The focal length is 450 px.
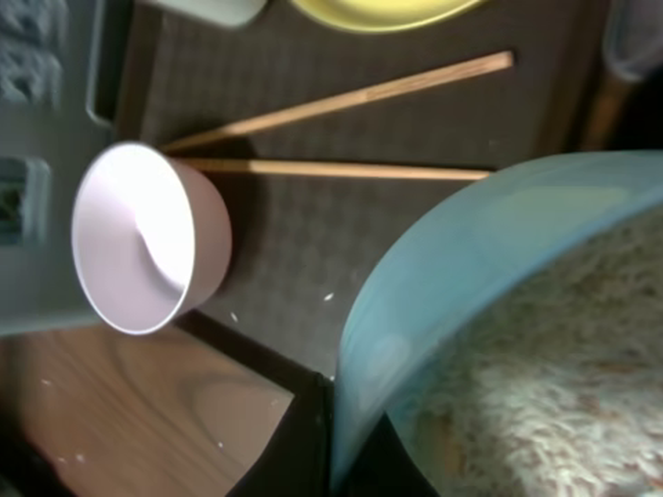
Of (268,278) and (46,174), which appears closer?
(268,278)

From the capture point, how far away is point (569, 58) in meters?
0.198

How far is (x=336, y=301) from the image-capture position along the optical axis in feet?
0.860

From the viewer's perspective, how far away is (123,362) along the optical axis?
36.4cm

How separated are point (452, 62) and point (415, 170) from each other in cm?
5.6

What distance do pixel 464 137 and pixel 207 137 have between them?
0.573 ft

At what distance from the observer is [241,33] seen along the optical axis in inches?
11.38

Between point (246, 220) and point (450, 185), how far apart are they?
0.135 meters

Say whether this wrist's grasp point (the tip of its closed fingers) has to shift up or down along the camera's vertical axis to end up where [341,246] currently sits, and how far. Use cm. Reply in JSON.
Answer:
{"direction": "up", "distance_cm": 3.6}

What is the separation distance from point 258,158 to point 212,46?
0.291 feet

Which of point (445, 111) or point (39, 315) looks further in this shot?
point (39, 315)

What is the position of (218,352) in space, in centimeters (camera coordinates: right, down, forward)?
(-7.8, 7.2, 31.1)

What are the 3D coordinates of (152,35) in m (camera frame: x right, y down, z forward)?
(-0.132, -0.157, 0.327)

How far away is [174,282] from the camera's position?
32.9cm

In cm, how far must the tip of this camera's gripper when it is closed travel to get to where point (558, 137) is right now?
17.0

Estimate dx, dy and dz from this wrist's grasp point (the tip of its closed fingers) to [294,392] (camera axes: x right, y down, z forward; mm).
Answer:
(-22, 56, 185)

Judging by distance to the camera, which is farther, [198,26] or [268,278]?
[198,26]

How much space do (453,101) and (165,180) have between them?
0.625 feet

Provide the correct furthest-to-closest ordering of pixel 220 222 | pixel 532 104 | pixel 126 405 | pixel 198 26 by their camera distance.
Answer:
pixel 126 405 > pixel 198 26 > pixel 220 222 > pixel 532 104

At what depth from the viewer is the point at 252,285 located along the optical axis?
293 mm

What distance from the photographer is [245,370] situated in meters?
0.300

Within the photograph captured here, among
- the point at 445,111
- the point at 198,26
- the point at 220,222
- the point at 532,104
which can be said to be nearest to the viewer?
the point at 532,104

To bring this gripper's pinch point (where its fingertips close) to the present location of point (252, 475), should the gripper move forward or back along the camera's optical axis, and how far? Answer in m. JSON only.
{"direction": "back", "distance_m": 0.038}

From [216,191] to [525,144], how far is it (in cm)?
18.7

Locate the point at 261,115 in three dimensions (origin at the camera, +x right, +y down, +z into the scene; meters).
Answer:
(-0.044, -0.085, 0.284)

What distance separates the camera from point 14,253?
1.002 ft

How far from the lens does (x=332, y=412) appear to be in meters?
0.074
